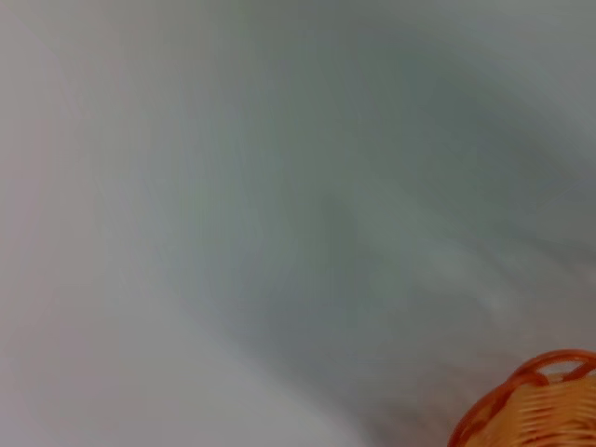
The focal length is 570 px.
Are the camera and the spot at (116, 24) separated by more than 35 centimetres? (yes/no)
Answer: no
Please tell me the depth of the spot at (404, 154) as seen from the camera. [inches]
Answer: approx. 10.2 inches
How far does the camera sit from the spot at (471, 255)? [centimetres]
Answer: approx. 24.5 centimetres
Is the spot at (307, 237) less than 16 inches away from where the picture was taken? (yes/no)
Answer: yes
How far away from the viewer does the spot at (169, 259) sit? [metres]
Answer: approx. 0.241 metres
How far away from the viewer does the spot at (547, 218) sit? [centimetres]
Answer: approx. 25.1 centimetres
